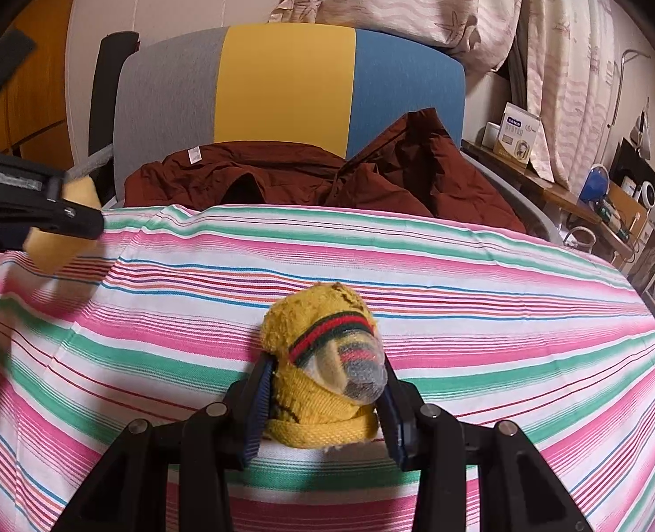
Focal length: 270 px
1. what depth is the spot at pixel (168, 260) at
18.3 centimeters.
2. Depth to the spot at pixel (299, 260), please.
20.1 centimeters.
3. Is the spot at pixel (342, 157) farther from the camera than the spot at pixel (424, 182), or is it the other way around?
The spot at pixel (342, 157).
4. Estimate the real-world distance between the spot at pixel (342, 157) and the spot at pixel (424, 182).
25.8 centimeters.
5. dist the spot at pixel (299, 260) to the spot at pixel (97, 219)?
14.8 centimeters.
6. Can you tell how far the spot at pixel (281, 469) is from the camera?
8.8 centimeters.
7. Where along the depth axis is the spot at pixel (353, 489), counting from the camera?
8.5 centimeters.
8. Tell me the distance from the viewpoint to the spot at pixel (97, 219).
12.1 centimeters.
